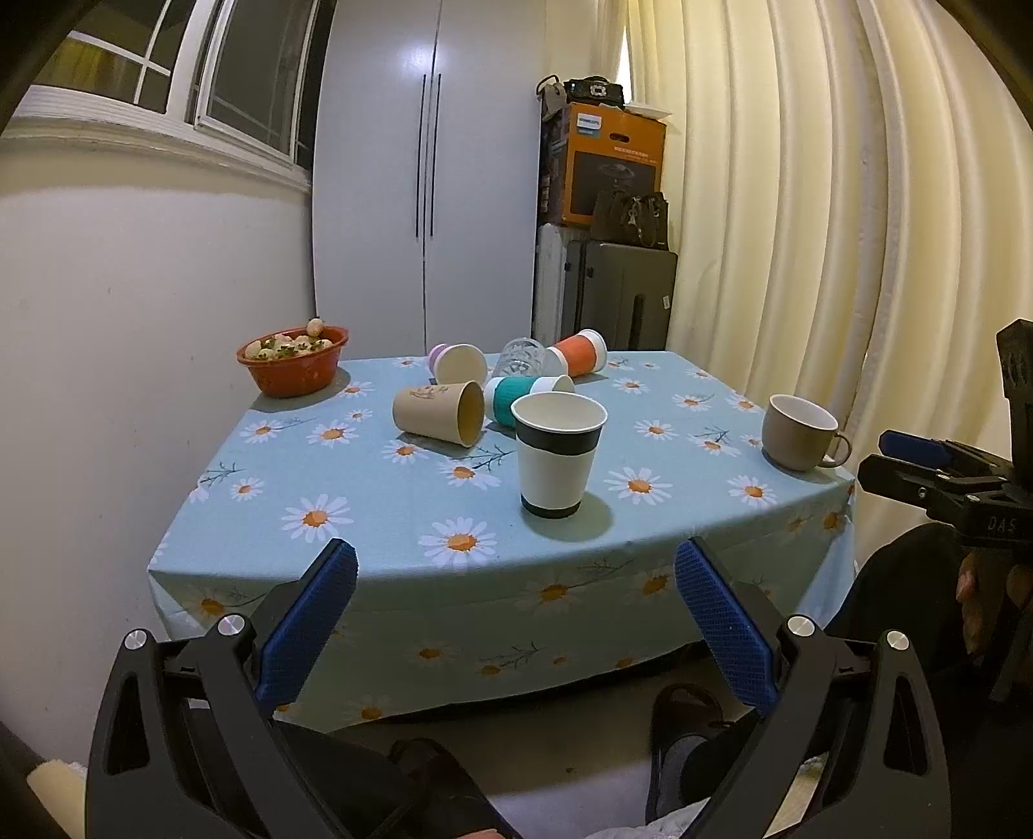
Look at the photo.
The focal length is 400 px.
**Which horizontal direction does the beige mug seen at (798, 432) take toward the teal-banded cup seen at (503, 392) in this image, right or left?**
left

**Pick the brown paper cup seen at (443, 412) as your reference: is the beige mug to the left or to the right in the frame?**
right

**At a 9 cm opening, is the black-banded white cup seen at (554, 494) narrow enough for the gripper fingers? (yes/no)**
yes

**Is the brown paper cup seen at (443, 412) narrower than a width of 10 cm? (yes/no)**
yes

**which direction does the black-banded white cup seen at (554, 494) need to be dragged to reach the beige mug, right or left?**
right

